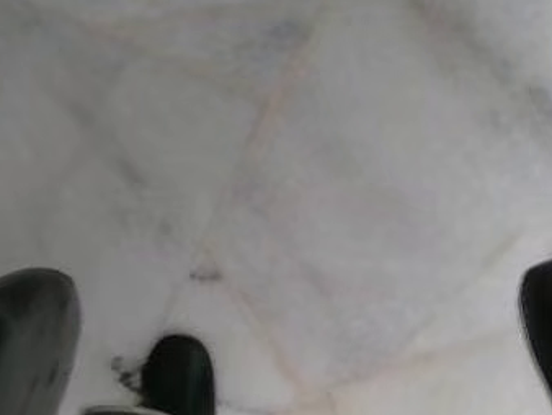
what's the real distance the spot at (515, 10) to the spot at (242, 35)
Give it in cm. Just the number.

26.7

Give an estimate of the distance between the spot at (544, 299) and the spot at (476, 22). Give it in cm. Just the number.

62.7

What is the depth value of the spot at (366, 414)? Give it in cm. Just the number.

64.1

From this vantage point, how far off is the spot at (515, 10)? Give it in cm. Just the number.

67.5

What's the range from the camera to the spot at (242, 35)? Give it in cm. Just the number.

67.3

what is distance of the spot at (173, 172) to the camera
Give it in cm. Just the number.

66.2

